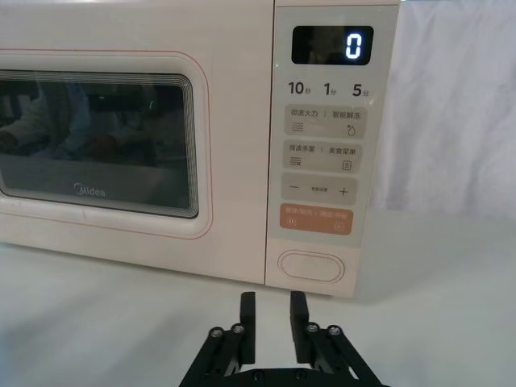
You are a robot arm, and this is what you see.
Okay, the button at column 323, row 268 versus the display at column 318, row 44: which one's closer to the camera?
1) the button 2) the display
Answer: 2
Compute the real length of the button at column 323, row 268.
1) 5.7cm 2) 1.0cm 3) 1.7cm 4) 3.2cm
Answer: 1
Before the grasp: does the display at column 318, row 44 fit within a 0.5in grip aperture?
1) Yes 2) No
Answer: 2
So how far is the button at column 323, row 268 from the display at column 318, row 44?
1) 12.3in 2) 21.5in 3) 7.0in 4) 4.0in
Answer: 3
